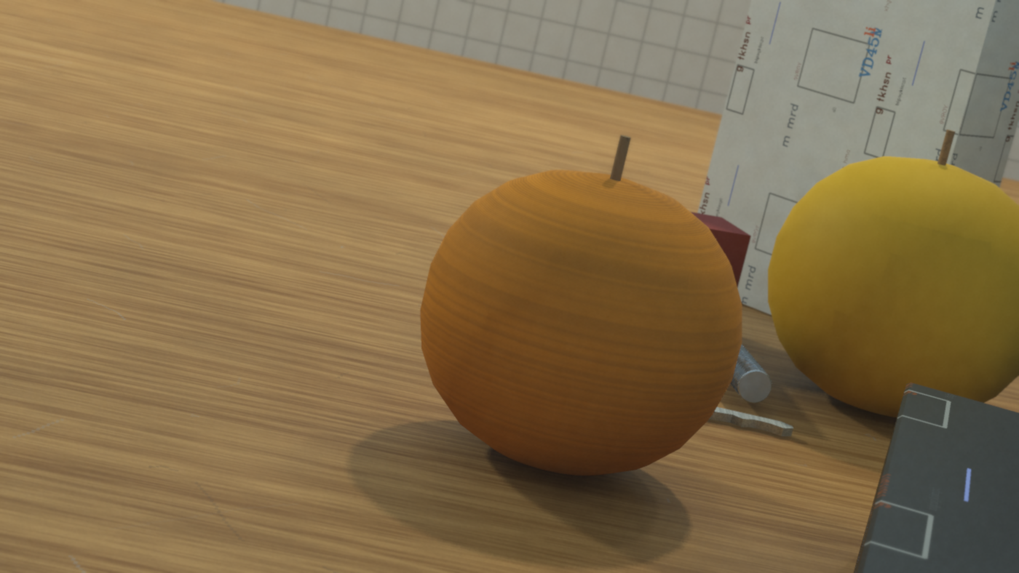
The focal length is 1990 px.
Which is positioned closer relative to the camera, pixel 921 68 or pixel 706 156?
pixel 921 68

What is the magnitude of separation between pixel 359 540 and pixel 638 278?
0.086 meters

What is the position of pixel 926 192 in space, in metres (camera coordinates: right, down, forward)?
(0.117, -0.026, 0.558)

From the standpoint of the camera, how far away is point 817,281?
561mm

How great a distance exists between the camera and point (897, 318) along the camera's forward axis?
54.9 centimetres

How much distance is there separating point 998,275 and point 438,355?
0.185 metres

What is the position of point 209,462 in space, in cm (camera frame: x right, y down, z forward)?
(-6.2, 3.7, 41.4)

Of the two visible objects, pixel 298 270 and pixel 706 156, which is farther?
pixel 706 156

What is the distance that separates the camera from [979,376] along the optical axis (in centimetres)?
55.8

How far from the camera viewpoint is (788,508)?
47.5cm

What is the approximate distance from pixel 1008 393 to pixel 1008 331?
108mm

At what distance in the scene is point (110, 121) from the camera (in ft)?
2.513

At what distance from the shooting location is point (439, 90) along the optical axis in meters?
1.075

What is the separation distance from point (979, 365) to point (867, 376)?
0.031 metres

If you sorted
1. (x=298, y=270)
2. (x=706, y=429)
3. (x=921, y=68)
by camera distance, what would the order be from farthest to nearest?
(x=921, y=68), (x=298, y=270), (x=706, y=429)

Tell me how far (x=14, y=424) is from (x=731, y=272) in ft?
0.532

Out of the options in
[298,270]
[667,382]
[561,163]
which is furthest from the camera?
[561,163]

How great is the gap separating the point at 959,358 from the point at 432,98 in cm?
52.6

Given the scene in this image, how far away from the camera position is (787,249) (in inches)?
22.59

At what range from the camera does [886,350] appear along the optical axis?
553mm

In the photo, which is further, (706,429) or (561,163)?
(561,163)

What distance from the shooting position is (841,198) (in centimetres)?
56.5

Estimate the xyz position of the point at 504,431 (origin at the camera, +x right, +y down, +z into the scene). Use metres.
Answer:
(-0.001, 0.032, 0.440)
